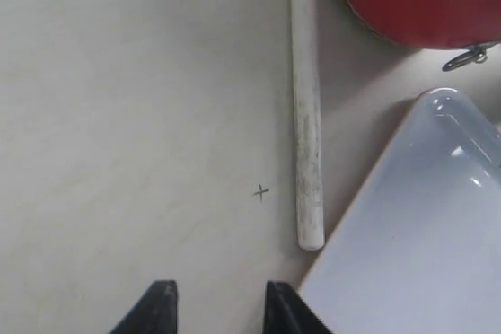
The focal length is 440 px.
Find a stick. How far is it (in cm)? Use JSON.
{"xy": [306, 232], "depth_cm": 24.6}
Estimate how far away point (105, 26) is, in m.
0.21
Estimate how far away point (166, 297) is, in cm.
10.2
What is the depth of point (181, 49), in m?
0.22
